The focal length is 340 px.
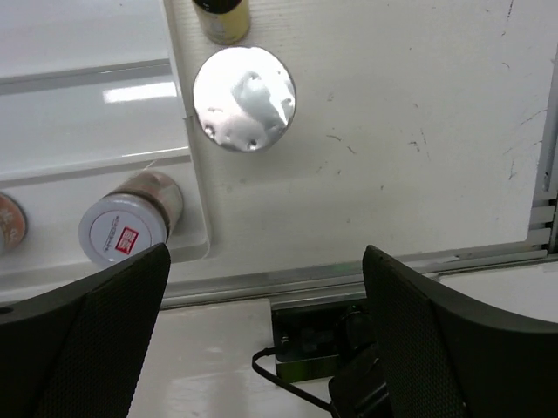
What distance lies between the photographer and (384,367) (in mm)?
117

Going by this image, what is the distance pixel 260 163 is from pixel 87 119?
16.4 cm

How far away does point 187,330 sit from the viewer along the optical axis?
392mm

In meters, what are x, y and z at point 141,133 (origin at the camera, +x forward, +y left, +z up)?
(0.320, 0.129, 0.076)

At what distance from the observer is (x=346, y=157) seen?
1.153 feet

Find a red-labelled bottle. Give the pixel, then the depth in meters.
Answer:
(131,222), 0.250 meters

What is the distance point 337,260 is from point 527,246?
25.0 centimetres

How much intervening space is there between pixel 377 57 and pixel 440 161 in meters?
0.128

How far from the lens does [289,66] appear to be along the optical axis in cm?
31.9

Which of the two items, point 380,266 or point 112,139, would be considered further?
point 112,139

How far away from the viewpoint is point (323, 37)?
0.314 metres

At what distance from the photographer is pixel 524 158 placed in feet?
1.215

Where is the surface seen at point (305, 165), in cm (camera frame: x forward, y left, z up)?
(35.0, -2.7, 5.0)

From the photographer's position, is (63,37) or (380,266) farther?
(63,37)

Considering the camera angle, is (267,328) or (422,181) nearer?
(422,181)

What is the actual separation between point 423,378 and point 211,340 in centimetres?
35.2

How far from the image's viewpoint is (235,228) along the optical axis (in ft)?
1.195

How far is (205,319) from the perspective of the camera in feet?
1.280
